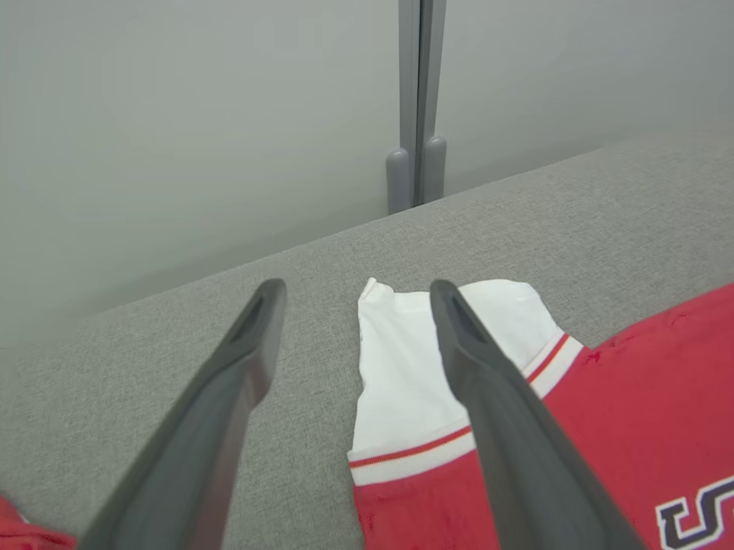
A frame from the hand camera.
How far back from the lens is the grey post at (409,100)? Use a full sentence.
The camera is separated from the grey post at (409,100) by 53.6 cm.
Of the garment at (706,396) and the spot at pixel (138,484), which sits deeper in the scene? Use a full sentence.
From the camera's viewpoint, the farther of the garment at (706,396) and the spot at pixel (138,484) is the garment at (706,396).
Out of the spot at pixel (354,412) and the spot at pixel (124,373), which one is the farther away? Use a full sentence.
Of the spot at pixel (354,412) and the spot at pixel (124,373), the camera is farther from the spot at pixel (124,373).
